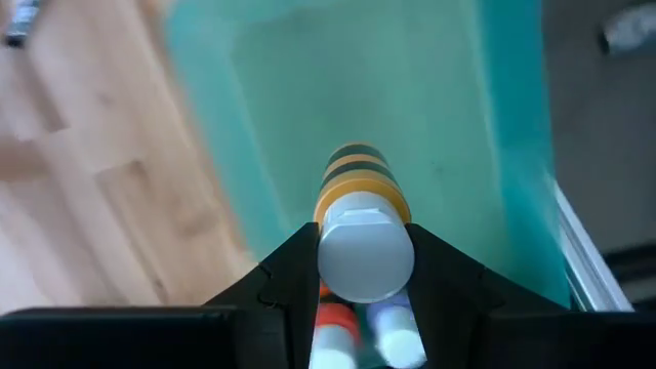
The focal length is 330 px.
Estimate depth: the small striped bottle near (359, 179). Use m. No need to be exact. The small striped bottle near (359, 179) sits about 0.11 meters away.
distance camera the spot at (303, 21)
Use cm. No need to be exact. Maybe 23 centimeters.
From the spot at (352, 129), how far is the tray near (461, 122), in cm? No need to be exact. Estimated: 8 centimeters.
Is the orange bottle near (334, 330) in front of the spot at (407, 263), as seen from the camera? Nope
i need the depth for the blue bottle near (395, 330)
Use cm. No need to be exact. Close to 18 centimeters.
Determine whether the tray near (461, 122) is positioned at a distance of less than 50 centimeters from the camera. Yep
